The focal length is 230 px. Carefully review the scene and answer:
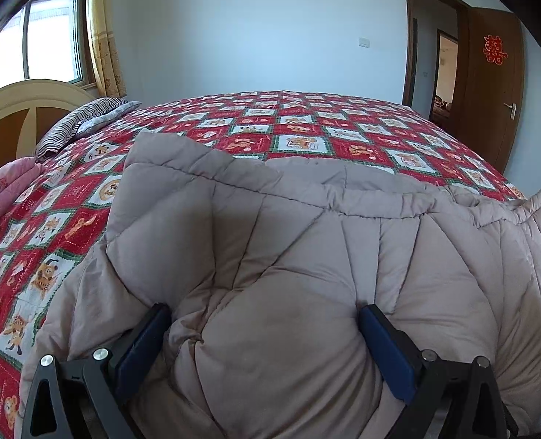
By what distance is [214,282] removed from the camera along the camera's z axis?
0.106 metres

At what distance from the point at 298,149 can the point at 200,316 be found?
11.39 inches

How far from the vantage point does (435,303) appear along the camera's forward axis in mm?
84

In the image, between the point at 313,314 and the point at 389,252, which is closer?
the point at 313,314

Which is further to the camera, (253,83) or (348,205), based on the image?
(253,83)

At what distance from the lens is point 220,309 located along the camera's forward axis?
0.094 metres

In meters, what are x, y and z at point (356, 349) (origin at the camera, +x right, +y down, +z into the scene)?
(0.037, 0.054, 0.079)

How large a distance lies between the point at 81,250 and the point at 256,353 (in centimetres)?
24.8

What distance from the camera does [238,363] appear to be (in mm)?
72

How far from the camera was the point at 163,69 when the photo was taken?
1578mm

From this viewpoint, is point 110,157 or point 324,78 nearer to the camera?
point 110,157

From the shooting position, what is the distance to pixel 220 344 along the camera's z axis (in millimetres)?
78

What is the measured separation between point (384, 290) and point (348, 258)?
0.026m

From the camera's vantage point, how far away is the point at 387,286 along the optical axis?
0.330ft

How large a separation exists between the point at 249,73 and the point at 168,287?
6.714 ft

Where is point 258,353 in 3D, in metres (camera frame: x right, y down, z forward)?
(-0.004, 0.051, 0.075)

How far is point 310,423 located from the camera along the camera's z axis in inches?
2.14
